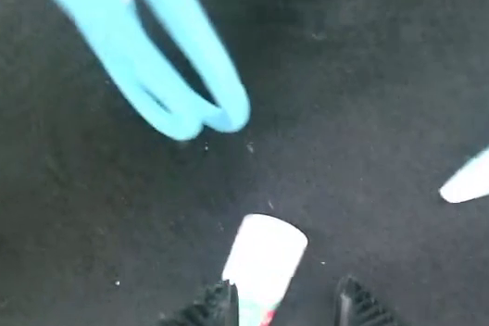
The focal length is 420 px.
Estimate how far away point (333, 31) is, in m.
0.119
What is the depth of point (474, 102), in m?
0.128
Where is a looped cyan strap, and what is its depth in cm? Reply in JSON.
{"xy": [180, 87], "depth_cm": 12.5}
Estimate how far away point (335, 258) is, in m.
0.152
